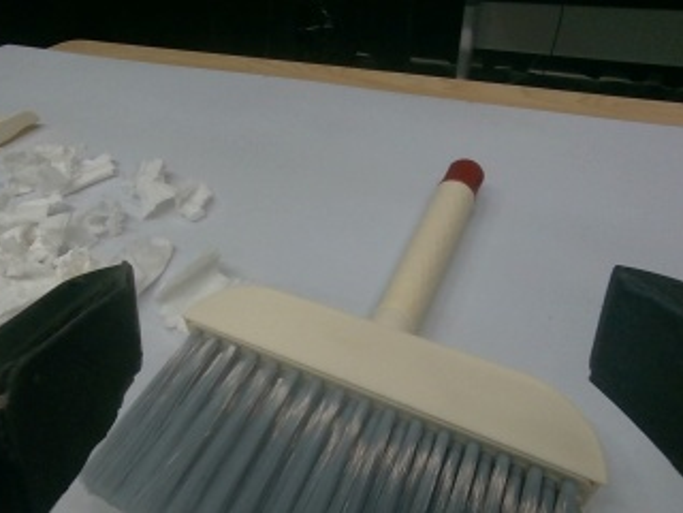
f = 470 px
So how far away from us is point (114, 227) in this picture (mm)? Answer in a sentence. Point (114, 227) lies at roughly 274 millimetres from the camera.
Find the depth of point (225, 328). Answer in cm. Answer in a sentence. From where the picture was taken, point (225, 328) is about 18.5 centimetres away.
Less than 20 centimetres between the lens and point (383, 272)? No
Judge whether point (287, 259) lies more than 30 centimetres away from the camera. No
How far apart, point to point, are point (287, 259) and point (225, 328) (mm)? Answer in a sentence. The estimated distance from point (225, 328) to point (287, 259) is 74 millimetres.
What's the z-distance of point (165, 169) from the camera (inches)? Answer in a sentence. The range from the camera to point (165, 169) is 12.7 inches.
